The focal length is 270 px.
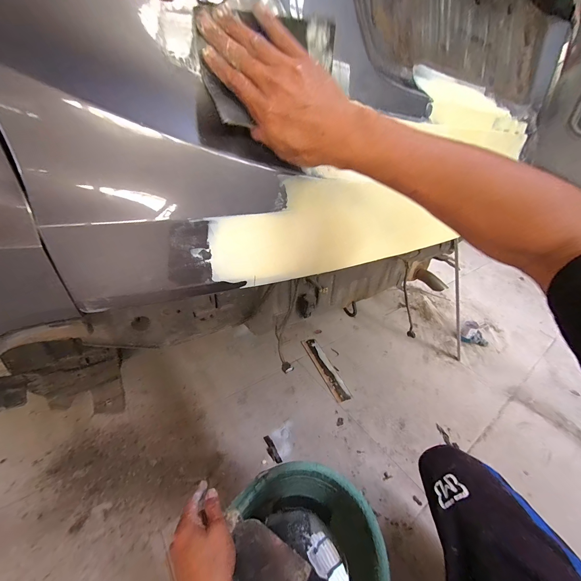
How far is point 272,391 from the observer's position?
37.99 inches

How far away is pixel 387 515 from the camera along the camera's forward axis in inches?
26.82

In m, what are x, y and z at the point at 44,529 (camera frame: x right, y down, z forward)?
(-0.551, 0.534, 0.602)

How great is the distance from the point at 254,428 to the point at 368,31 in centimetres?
93.3

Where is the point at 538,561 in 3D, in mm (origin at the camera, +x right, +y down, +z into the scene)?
(366, 399, 397)

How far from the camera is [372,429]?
0.872 meters

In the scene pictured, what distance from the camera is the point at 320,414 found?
908mm

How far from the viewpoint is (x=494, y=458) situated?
81.9cm

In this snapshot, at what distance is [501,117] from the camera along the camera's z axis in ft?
1.676

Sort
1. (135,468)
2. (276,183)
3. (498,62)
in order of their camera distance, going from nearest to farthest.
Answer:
(276,183)
(498,62)
(135,468)

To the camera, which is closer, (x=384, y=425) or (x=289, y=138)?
(x=289, y=138)

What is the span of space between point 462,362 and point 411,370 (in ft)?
0.800

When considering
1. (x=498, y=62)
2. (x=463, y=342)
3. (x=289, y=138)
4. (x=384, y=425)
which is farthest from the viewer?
(x=463, y=342)

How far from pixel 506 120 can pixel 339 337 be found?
0.920m

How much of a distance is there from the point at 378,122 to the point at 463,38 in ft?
1.178

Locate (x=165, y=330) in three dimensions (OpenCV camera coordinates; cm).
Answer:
(-23.6, 7.6, 51.0)

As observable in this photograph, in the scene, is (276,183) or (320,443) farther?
(320,443)

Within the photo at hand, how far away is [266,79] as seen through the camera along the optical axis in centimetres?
25.2

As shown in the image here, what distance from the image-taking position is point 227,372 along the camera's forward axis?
103.4 centimetres

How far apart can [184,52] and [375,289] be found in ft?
2.486

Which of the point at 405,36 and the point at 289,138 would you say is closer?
the point at 289,138

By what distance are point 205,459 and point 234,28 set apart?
0.899 metres

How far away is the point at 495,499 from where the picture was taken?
0.462 metres
